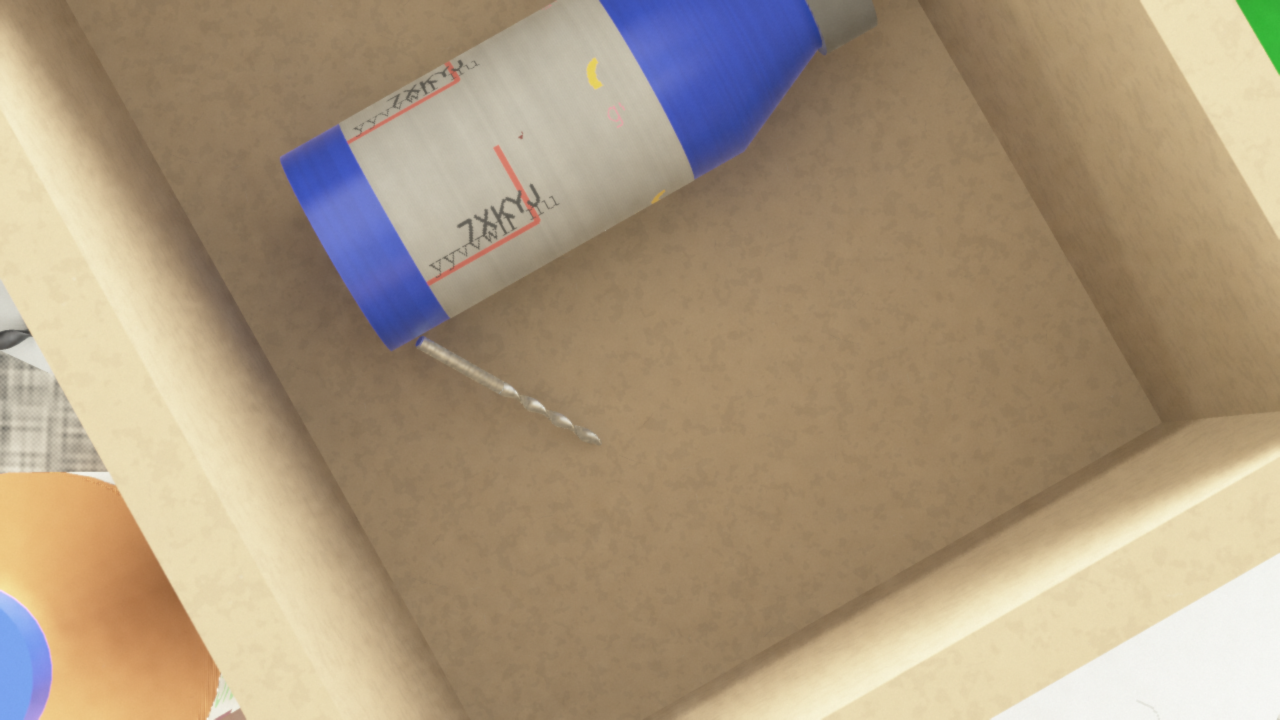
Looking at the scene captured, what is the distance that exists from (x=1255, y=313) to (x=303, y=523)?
185mm

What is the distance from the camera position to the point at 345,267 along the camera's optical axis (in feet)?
1.733

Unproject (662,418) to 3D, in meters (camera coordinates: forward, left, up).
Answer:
(0.576, -0.005, -0.014)

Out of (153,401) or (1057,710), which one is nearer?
(153,401)

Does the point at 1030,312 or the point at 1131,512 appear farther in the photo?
the point at 1030,312

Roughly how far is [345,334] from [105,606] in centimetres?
15.4

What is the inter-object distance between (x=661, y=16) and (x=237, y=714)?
0.172 m

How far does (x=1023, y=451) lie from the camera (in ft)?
1.887

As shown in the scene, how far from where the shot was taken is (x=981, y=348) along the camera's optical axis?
1.891 feet

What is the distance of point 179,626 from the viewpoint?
44.7cm

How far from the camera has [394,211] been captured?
0.528m

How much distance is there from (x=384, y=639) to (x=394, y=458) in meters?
0.077

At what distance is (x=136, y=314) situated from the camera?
42.9 cm

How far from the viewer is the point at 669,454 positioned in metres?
0.575

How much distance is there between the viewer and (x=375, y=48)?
57.9 cm

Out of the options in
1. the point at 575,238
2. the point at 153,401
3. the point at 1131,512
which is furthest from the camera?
the point at 575,238

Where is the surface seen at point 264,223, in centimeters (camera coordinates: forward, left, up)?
(57.8, 8.7, 3.2)

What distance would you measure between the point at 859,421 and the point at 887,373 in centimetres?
1.3

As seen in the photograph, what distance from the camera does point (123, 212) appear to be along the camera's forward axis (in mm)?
482

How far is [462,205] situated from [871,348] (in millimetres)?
107

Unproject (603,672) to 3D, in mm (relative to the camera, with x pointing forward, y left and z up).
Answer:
(573, 8, -72)

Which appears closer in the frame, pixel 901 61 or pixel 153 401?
pixel 153 401

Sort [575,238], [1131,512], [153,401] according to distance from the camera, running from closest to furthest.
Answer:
1. [153,401]
2. [1131,512]
3. [575,238]
